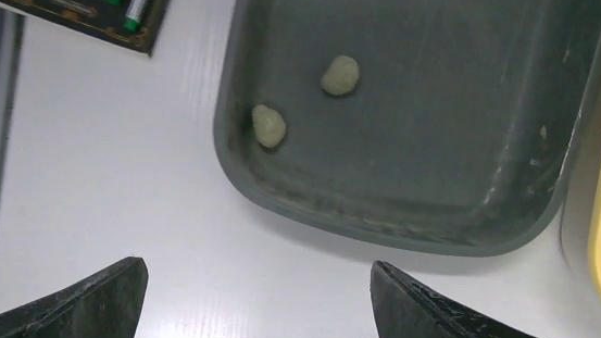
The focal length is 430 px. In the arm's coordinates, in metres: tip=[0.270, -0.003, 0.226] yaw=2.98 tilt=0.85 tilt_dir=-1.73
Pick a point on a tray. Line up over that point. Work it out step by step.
Tray: pixel (445, 154)
Spot straight below the gripper: (281, 233)
Offset right in the picture ≈ 0.138 m
Offset up in the picture ≈ 0.066 m
Picture right, in the arm's axes = (cos(yaw), sin(yaw)) = (cos(2.98), sin(2.98)) = (-0.987, 0.161)
Picture up, in the arm's axes = (-sin(yaw), cos(yaw)) = (-0.161, -0.987)
Move = offset right × picture right + offset up × picture up = 0.138 × (-0.987, 0.161) + 0.066 × (-0.161, -0.987) = (-0.147, -0.043) m
Goal = tip + move = (0.270, -0.003) + (-0.147, -0.043) = (0.123, -0.046) m
Length of the move = √((-0.147)² + (-0.043)²) = 0.153 m
Lined up before moving (within 0.02 m)? 0.153 ≥ 0.02, so no
